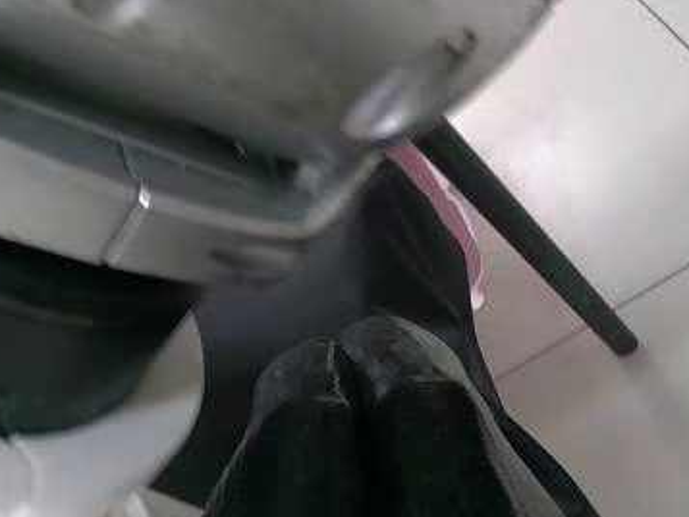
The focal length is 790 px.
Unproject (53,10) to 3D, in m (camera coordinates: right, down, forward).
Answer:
(-0.025, -0.021, 0.066)

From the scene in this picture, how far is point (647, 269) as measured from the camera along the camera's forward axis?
87.2 cm

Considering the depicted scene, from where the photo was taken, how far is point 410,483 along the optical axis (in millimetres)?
64

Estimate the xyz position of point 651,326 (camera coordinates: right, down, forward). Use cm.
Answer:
(32.5, 7.4, 85.9)

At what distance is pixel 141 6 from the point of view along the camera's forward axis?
0.07 metres

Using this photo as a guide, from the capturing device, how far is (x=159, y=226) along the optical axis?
72 millimetres

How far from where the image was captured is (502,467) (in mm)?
67

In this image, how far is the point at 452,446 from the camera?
0.07 m

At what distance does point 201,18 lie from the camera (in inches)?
2.73

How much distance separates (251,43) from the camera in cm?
7.3

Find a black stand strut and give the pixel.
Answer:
[527,245]
